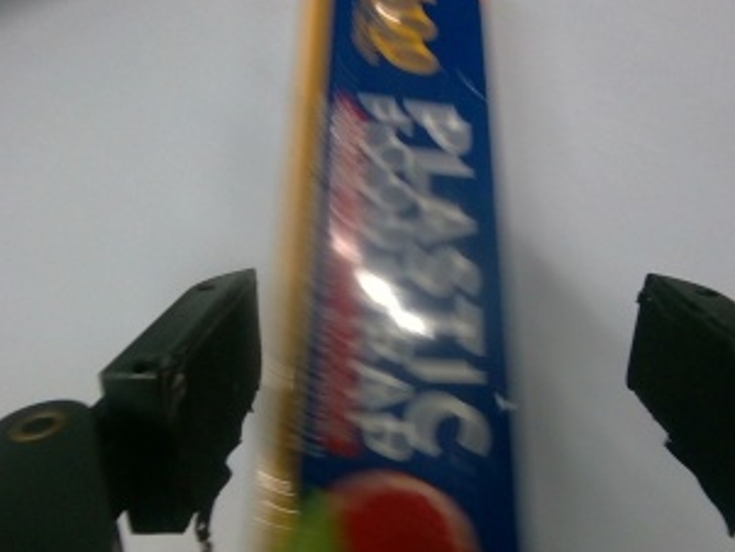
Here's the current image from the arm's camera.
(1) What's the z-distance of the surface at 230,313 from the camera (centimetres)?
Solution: About 8.4 centimetres.
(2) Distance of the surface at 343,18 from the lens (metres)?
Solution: Roughly 0.148 metres.
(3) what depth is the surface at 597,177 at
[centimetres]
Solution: Maybe 19.5 centimetres.
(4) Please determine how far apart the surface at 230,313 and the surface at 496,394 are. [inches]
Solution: approx 2.3 inches
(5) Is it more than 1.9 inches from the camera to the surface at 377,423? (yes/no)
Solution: Yes.
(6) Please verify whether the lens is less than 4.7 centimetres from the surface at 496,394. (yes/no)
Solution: No.
